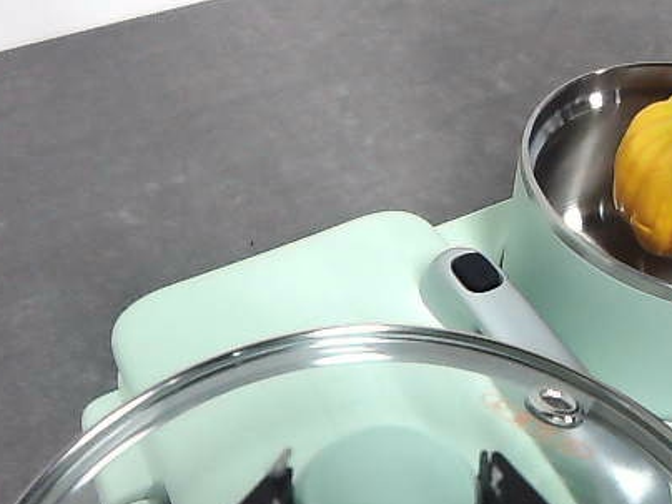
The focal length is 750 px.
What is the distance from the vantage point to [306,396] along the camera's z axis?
17.7cm

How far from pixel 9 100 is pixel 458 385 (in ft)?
1.709

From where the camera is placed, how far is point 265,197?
52.4cm

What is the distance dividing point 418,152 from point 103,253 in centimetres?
22.8

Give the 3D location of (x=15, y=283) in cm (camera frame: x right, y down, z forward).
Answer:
(-19.3, 2.0, 47.5)

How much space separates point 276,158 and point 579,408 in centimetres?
40.7

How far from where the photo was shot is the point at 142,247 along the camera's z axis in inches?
19.46

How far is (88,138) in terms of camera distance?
0.567 metres

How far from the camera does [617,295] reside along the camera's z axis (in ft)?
0.959

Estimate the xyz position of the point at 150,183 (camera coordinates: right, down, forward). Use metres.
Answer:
(-0.127, -0.046, 0.534)

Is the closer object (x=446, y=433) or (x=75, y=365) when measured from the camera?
(x=446, y=433)

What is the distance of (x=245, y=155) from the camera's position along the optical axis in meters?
0.553

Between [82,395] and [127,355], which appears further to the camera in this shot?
[82,395]

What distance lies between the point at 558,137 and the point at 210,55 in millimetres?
358

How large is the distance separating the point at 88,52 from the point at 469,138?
0.317 metres

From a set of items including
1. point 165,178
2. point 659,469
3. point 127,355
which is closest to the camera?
point 659,469

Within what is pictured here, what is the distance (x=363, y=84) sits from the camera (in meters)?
0.610

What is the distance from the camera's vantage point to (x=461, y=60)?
63.0cm

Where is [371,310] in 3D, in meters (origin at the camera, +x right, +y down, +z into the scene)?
(0.016, 0.027, 0.343)

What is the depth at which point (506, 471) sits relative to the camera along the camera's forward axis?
10.7cm

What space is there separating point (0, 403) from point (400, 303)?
0.229m

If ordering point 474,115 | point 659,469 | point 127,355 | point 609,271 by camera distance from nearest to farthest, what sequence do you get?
point 659,469 < point 609,271 < point 127,355 < point 474,115

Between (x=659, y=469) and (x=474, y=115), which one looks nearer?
(x=659, y=469)
